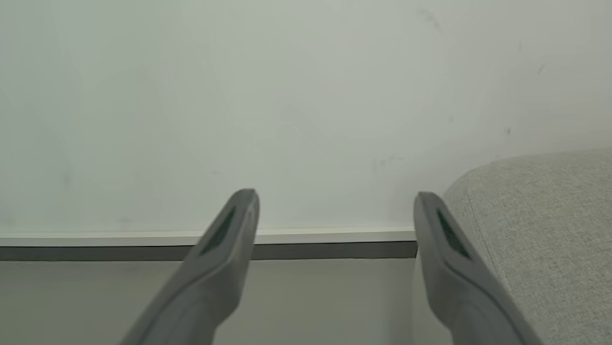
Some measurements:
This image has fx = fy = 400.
> Estimate the camera's range to the spot at pixel (568, 250). (in cm)
Looks like 25.0 centimeters.
> Estimate the camera's range to the spot at pixel (163, 97). (in cm)
Looks like 64.3 centimeters.
> Estimate the camera's range to the spot at pixel (576, 268). (in cm)
Looks like 23.7 centimeters.
> Estimate the camera's range to the spot at pixel (85, 311). (in cm)
Looks like 73.6 centimeters.
> Estimate the camera's range to the spot at pixel (215, 201). (in cm)
Looks like 73.5 centimeters.
